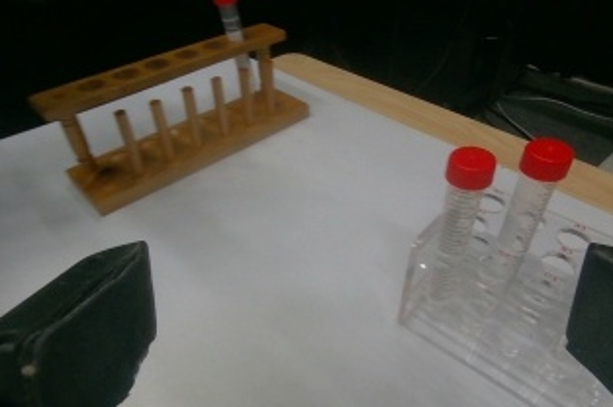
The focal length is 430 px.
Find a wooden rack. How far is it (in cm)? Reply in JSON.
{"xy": [116, 177], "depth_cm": 37.0}
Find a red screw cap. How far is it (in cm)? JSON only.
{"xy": [547, 161], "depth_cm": 18.6}
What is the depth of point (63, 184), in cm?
38.9
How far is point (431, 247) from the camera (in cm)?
22.7
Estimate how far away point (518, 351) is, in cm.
23.9
